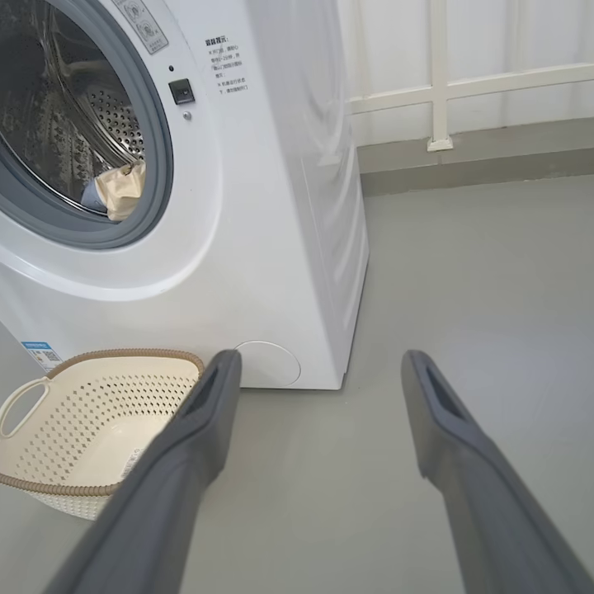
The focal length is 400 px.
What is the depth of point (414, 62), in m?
1.072
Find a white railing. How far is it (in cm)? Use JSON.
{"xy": [445, 89], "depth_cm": 105.4}
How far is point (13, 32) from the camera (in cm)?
61.7
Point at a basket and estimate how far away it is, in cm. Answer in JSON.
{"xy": [64, 456], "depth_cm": 62.1}
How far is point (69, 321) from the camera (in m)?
0.649
